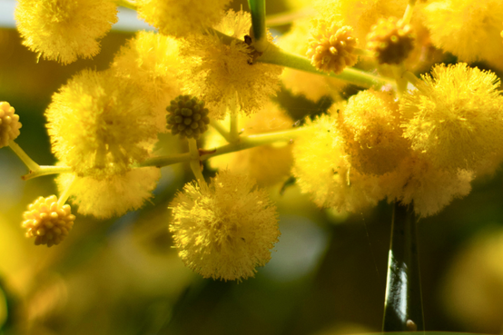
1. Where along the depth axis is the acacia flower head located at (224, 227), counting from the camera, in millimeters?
The acacia flower head located at (224, 227) sits about 114 millimeters away.
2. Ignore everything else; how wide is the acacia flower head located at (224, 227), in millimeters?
Close to 11 millimeters.
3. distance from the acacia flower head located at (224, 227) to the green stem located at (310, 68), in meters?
It's about 0.018 meters.
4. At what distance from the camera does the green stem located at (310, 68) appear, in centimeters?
The green stem located at (310, 68) sits about 11.5 centimeters away.
